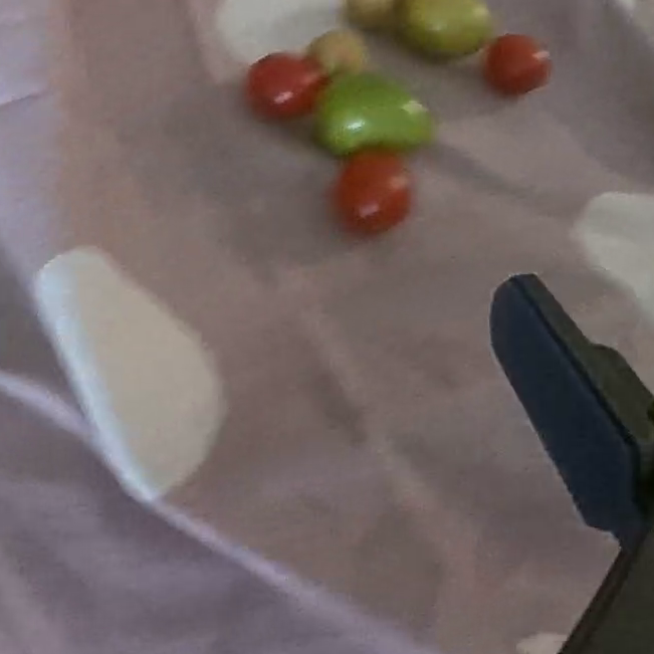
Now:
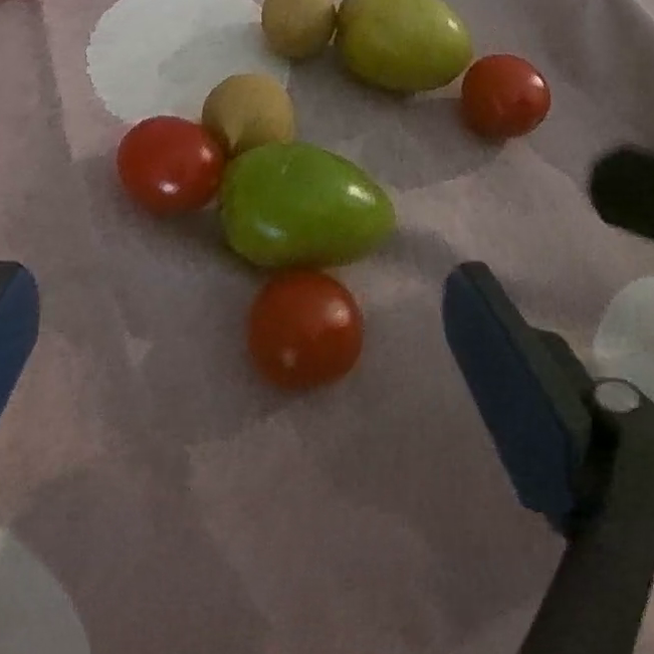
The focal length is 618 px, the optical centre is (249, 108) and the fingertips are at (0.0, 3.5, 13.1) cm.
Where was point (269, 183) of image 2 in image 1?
[352, 97]
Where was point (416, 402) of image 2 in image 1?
[447, 251]
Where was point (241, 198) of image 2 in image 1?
[334, 102]
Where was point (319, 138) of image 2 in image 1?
[386, 77]
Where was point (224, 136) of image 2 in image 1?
[322, 66]
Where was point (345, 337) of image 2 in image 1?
[399, 199]
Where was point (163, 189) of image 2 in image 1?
[276, 100]
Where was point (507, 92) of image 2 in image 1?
[519, 60]
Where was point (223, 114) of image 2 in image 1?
[321, 52]
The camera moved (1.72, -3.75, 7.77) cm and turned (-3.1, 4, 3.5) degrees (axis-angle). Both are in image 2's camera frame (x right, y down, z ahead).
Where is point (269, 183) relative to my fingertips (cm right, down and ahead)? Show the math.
In image 1: (352, 97)
Lens distortion: small
Corrected for the turn = (352, 97) rotated by (3.1, -4, -3.5) degrees = (306, 59)
Parallax in y = 59 - 183 = -124 px
Pixels from centre = 59 - 108 = -49 px
Depth = (focal length · move down - pixels from centre · move ahead) / parallax = (618 · (-3.75) - (-49) · 7.77) / (-124) = (-2317.5 - (-380.73)) / (-124) = -1936.77 / (-124) = 15.6 cm
Right of the camera = (x - centre x) · depth / focal length = (269 - 249) · 15.6 / 618 = 0.5 cm
Down from the camera = (y - centre y) · depth / focal length = (183 - 108) · 15.6 / 618 = 1.9 cm
From the fingertips = (right, down, depth) - fingertips = (0.5, 1.9, 15.6) - (0.0, 3.5, 13.1) = (0.5, -1.6, 2.5) cm
Between the fingers? no
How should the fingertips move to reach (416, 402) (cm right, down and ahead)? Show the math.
In image 1: (447, 251)
Lens distortion: too large to triangulate
Depth by eye ≈ 13.6 cm
Right of the camera ≈ 4.1 cm
Down from the camera ≈ 7.2 cm
From the fingertips = (right, down, depth) - fingertips = (4.1, 7.2, 13.6) - (0.0, 3.5, 13.1) = (4.1, 3.7, 0.5) cm
Between the fingers? no
